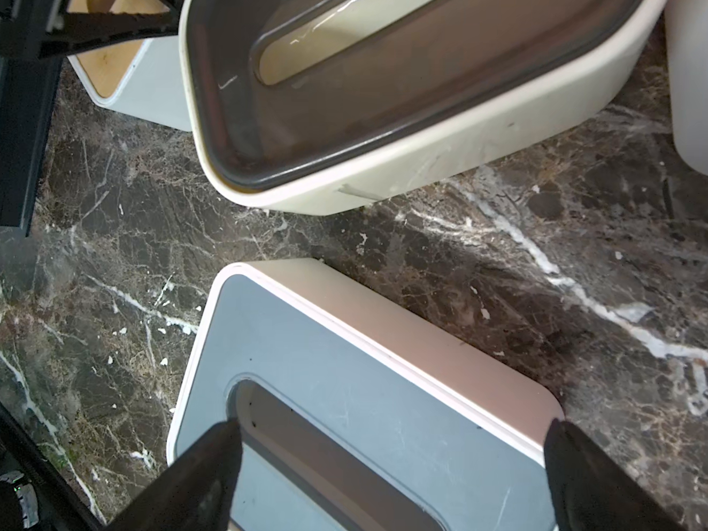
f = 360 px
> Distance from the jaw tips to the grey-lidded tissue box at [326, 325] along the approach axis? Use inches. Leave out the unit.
2.4
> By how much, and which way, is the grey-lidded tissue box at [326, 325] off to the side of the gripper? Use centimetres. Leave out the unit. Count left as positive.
2.8
